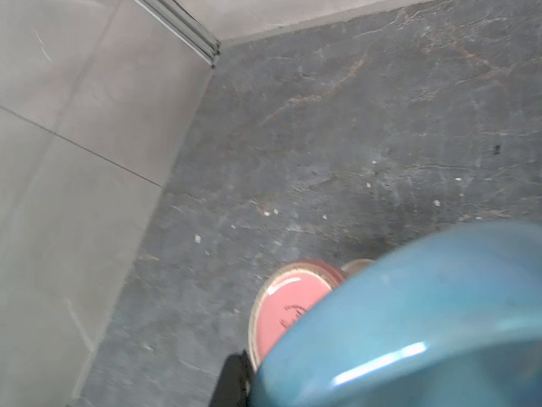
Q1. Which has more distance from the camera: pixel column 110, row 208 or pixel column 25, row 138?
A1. pixel column 110, row 208

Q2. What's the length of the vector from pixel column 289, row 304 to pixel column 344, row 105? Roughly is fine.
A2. 26 cm

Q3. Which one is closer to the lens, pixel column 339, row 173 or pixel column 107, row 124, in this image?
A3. pixel column 339, row 173

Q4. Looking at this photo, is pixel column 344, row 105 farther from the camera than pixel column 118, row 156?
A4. no

